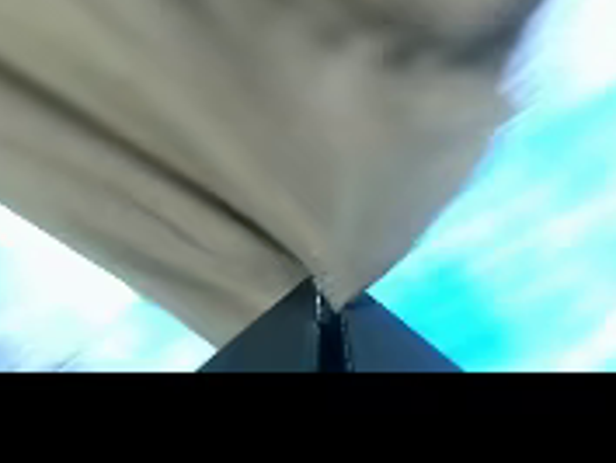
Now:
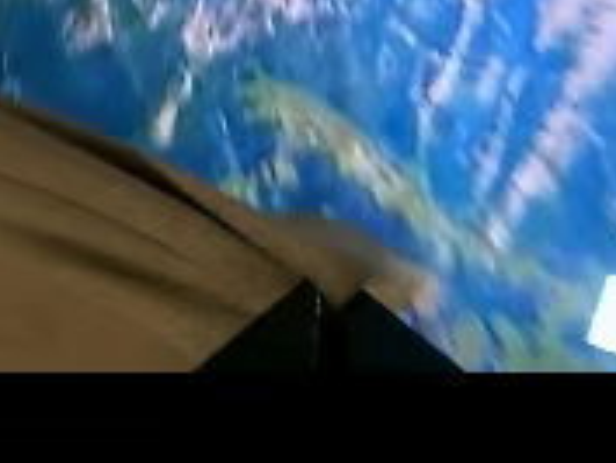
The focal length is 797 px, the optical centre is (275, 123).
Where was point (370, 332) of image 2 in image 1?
on the gripper
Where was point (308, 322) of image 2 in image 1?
on the gripper
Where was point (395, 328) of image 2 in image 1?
on the gripper
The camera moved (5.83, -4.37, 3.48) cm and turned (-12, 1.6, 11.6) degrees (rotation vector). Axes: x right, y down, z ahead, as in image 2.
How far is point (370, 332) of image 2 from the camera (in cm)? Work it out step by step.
Same point in image 1: it moves with the camera, so can't triangulate
Estimated depth ≈ 15.5 cm
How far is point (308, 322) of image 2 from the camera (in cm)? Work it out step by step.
Same point in image 1: it moves with the camera, so can't triangulate
Estimated depth ≈ 16.3 cm
